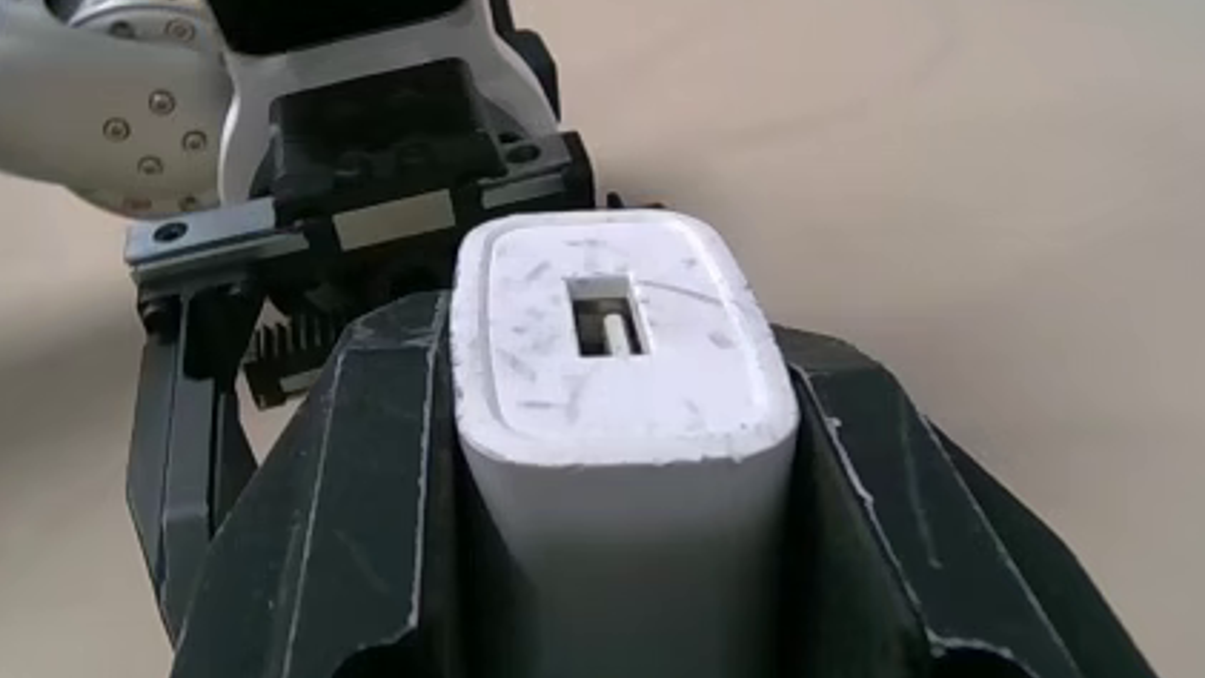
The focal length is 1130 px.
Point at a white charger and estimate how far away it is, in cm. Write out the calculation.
Pixel: (619, 376)
Edges: (473, 550), (776, 546)
Size in pixels = √((776 - 473)² + (550 - 546)²) = 303 px
Actual size ≈ 1.9 cm
Depth = focal length · actual size / size in pixels = 1130 · 1.9 / 303 = 7.1 cm
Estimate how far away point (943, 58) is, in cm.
35.1
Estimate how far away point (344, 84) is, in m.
0.187
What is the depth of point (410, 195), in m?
0.170
